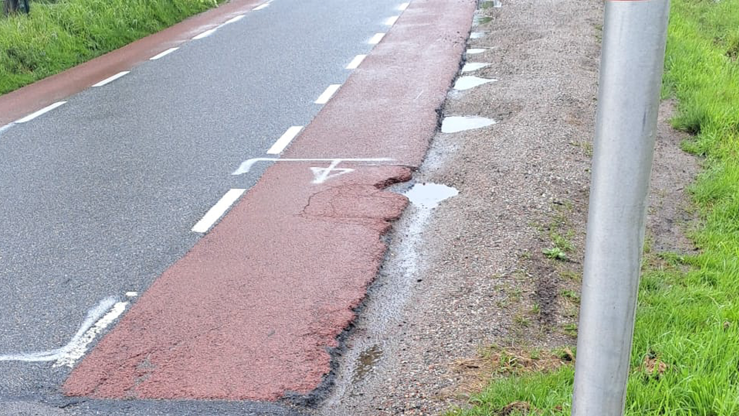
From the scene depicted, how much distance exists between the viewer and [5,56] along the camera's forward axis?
1305 cm

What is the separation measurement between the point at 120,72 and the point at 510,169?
25.5ft

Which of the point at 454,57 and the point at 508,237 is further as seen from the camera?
the point at 454,57

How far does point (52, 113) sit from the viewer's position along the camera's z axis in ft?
34.0

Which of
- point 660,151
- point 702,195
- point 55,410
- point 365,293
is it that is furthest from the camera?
point 660,151

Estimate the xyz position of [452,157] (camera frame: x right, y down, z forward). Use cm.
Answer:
(79, -48, 774)

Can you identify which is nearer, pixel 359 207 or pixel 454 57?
pixel 359 207

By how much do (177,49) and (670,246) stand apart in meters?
10.8

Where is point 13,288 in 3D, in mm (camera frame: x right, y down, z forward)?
(-2377, 540, 5400)

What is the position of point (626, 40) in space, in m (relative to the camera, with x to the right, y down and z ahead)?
(0.68, -0.44, 2.14)

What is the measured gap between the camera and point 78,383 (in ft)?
13.9

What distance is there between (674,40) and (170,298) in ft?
28.1

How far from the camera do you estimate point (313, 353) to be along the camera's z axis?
4465 mm

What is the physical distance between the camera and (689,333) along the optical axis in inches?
160

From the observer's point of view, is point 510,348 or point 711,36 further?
point 711,36

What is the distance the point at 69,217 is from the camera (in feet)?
21.9

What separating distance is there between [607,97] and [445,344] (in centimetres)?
244

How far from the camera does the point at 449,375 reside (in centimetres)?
410

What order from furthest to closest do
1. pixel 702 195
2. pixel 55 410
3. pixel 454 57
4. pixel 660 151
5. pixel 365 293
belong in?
pixel 454 57, pixel 660 151, pixel 702 195, pixel 365 293, pixel 55 410

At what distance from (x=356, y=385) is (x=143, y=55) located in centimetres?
1105

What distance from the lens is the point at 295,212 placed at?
650cm

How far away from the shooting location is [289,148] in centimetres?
825

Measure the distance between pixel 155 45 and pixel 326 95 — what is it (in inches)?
228
